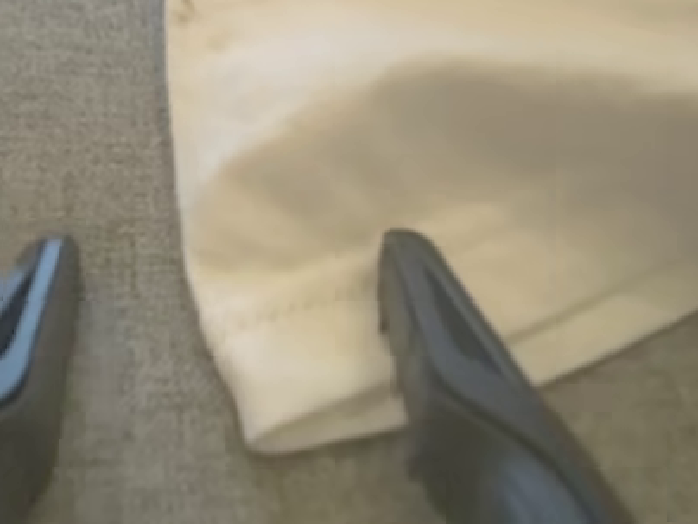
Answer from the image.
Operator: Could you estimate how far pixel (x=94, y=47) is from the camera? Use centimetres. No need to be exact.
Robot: around 13 cm
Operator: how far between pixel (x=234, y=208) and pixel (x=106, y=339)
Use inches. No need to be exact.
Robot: around 1 in
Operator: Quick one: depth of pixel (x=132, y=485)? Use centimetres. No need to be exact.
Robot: around 10 cm
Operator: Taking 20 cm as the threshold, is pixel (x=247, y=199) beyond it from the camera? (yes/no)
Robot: no
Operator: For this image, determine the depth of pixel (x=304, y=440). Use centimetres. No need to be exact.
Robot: around 11 cm
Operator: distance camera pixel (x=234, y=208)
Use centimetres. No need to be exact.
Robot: around 10 cm
